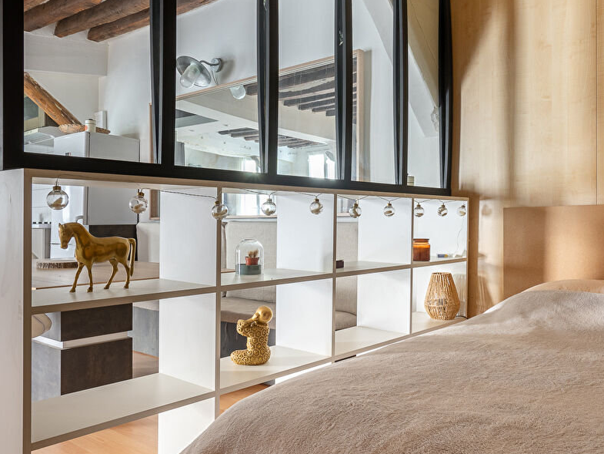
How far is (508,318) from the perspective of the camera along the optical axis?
2229mm

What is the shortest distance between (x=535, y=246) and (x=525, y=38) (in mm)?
1090

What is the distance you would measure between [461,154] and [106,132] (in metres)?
2.08

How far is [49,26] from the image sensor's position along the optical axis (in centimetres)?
179

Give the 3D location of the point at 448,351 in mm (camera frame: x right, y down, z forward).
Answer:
(440, 370, 1735)

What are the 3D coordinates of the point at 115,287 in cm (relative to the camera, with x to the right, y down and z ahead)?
(-61, 20, 194)

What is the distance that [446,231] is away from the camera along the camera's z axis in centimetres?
341

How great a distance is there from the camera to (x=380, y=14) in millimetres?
3004

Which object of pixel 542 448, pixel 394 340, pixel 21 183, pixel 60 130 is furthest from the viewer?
pixel 394 340

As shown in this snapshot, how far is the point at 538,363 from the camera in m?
1.61

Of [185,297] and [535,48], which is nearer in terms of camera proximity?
[185,297]

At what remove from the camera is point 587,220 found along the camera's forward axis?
110 inches

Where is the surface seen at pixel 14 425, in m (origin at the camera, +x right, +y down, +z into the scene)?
(-0.74, 0.51, 1.52)

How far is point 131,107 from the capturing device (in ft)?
6.85

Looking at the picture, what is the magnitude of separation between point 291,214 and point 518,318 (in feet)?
3.49

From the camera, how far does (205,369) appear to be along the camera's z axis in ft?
6.66

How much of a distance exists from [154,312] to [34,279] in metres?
1.70

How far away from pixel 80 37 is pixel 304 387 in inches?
51.6

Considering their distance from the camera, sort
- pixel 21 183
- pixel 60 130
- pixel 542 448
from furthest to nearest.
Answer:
pixel 60 130, pixel 21 183, pixel 542 448

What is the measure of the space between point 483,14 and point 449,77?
38 centimetres

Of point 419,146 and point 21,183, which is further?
point 419,146

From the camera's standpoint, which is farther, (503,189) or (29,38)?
(503,189)

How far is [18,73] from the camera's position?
1637 millimetres
